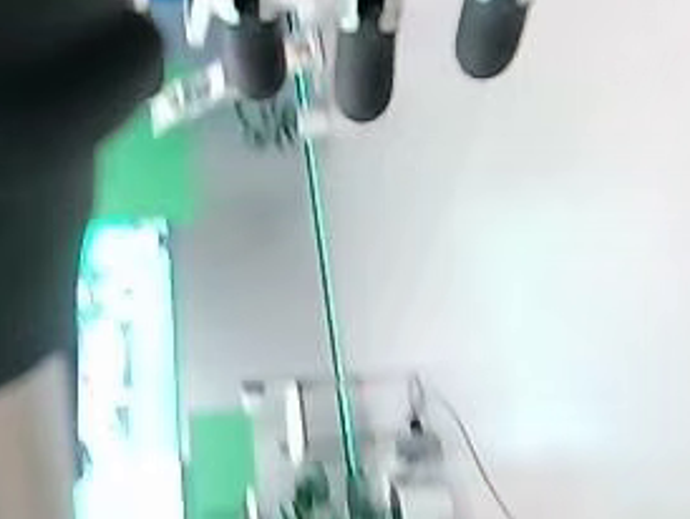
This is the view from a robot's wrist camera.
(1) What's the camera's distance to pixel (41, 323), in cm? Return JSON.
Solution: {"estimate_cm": 7.5}
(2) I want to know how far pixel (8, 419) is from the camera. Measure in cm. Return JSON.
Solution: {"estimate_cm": 7.7}
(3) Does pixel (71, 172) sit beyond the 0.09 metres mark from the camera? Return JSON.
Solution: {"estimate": false}
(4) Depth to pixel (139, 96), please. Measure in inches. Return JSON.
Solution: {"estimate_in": 2.8}
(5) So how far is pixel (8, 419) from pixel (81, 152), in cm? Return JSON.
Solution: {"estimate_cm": 2.9}
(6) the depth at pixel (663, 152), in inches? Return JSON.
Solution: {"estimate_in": 61.8}
